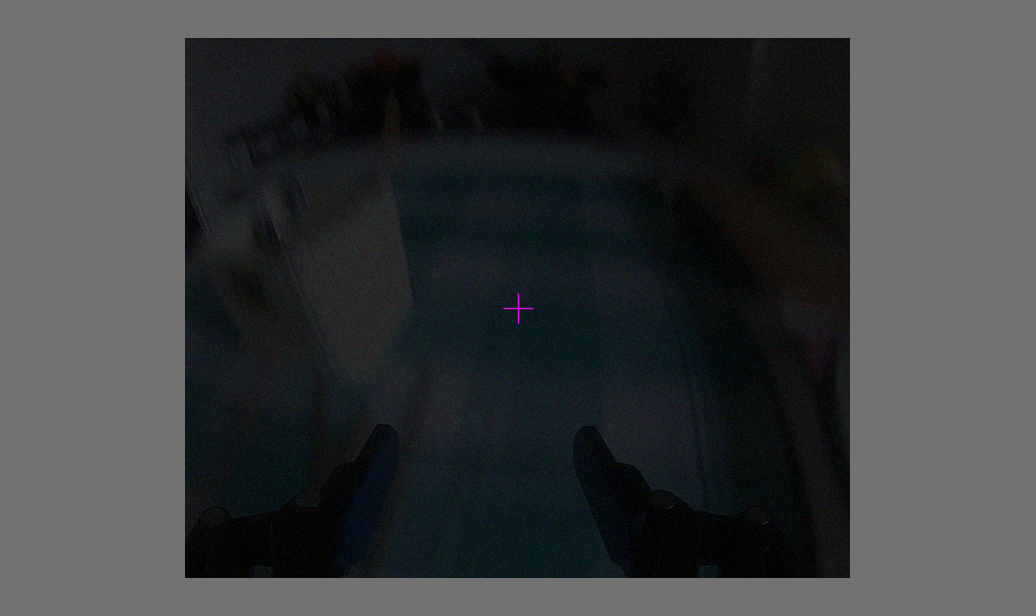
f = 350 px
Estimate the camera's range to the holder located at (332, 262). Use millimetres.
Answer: 200 mm
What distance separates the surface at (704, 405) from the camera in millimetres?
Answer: 258 mm
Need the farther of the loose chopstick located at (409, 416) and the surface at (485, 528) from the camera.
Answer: the loose chopstick located at (409, 416)
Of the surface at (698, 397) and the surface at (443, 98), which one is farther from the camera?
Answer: the surface at (443, 98)
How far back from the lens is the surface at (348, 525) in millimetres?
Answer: 59 mm
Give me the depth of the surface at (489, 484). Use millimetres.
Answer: 207 mm
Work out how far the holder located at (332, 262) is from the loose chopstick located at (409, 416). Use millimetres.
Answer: 125 mm
